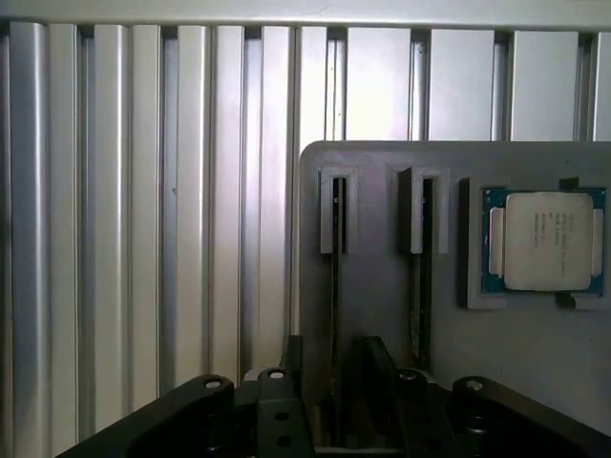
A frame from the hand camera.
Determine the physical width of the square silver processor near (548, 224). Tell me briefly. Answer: In reality, the square silver processor near (548, 224) is 0.038 metres wide.
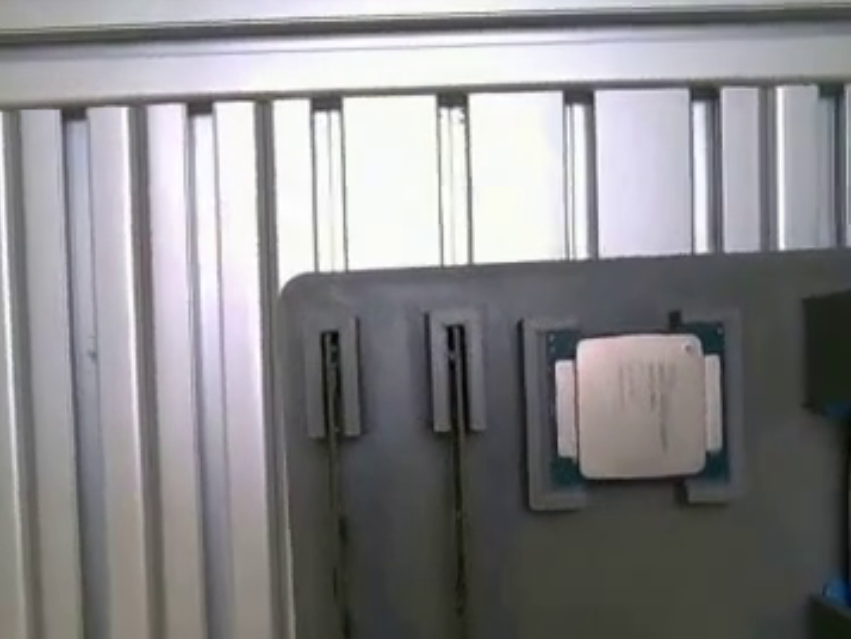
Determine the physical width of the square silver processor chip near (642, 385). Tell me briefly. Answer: In reality, the square silver processor chip near (642, 385) is 0.038 metres wide.
